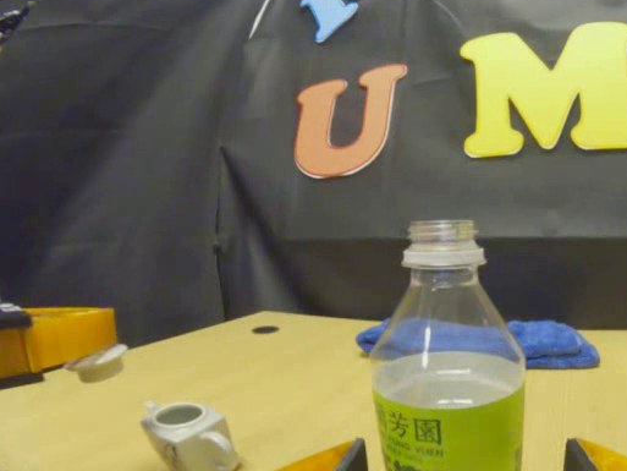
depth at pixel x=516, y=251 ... 24.5 in
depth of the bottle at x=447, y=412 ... 4.6 in
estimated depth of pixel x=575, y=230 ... 21.7 in
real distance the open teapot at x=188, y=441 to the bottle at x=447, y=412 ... 9.3 in
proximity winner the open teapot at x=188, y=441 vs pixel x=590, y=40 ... The open teapot at x=188, y=441
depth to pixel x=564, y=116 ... 22.7 in
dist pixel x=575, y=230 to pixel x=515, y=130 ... 9.8 in
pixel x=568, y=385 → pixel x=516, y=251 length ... 12.8 in
